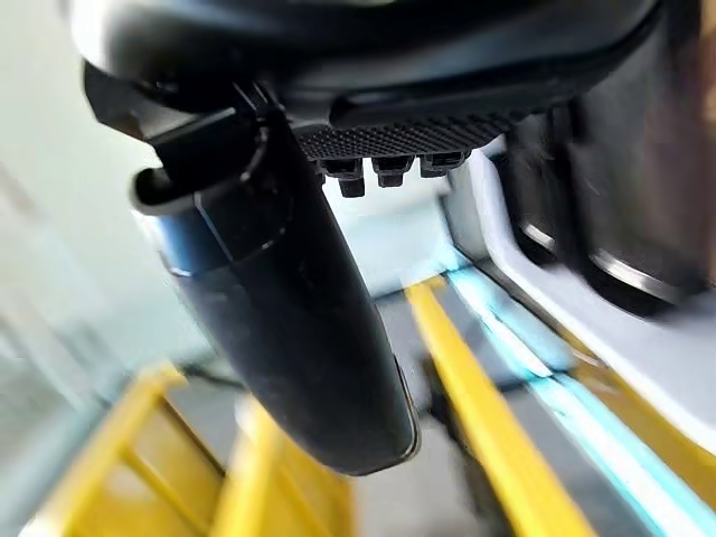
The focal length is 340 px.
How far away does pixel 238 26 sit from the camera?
0.145 ft

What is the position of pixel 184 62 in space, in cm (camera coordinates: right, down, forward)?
(-2.4, -3.0, 4.8)

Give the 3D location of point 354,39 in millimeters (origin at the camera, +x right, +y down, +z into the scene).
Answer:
(0, -33, 47)

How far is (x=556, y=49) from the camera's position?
0.049m

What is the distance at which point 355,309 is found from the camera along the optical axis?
68 millimetres

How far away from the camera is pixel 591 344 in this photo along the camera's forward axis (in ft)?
1.132

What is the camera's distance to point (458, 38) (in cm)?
4.7

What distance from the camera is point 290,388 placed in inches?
2.73

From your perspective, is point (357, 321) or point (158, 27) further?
point (357, 321)

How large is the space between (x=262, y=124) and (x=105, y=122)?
0.024 m

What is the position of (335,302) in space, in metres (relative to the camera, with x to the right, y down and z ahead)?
(-0.004, 0.005, 0.064)

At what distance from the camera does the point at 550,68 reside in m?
0.052

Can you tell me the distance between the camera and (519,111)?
0.063 meters

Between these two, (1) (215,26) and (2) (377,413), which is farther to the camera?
(2) (377,413)

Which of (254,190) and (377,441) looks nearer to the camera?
(254,190)

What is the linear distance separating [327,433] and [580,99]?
0.355m

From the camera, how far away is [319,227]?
0.060m

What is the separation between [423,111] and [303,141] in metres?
0.028

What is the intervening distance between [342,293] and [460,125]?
41 millimetres

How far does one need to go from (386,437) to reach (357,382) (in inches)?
0.85

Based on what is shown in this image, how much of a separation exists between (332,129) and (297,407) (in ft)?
0.192
